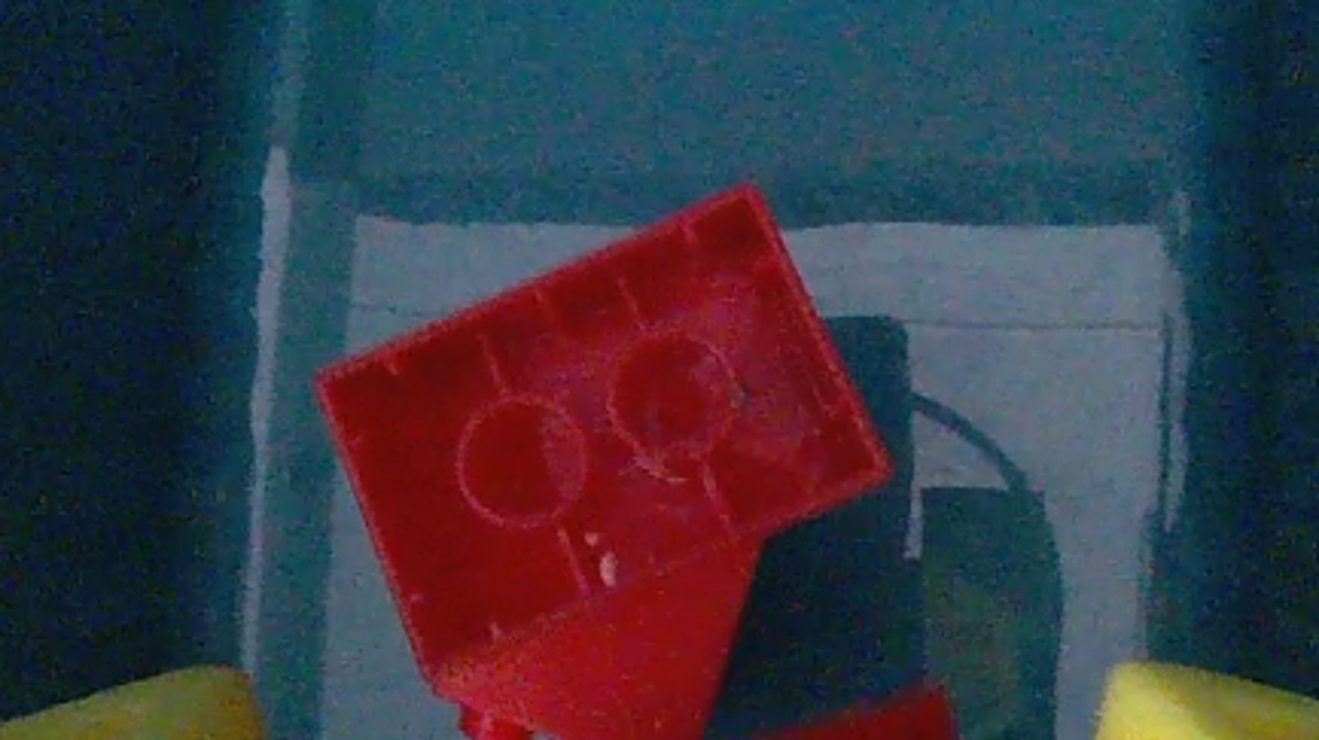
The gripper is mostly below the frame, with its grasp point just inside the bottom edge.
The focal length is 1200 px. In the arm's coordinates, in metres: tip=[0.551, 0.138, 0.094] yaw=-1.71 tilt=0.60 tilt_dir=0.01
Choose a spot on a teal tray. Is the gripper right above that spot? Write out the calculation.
Teal tray: pixel (16, 150)
Spot straight below the gripper: (713, 640)
Error right in the picture ≈ -0.078 m
Error up in the picture ≈ 0.056 m
Picture right, in the arm's axes = (cos(yaw), sin(yaw)) = (cos(-1.71), sin(-1.71)) = (-0.139, -0.990)
Picture up, in the arm's axes = (-sin(yaw), cos(yaw)) = (0.990, -0.139)
Move = error right × picture right + error up × picture up = -0.078 × (-0.139, -0.990) + 0.056 × (0.990, -0.139) = (0.066, 0.069) m
Target = tip + move = (0.551, 0.138) + (0.066, 0.069) = (0.617, 0.207) m
Distance to move = √(0.066² + 0.069²) = 0.095 m
Lined up (within 0.02 m)? 0.095 ≥ 0.02, so no
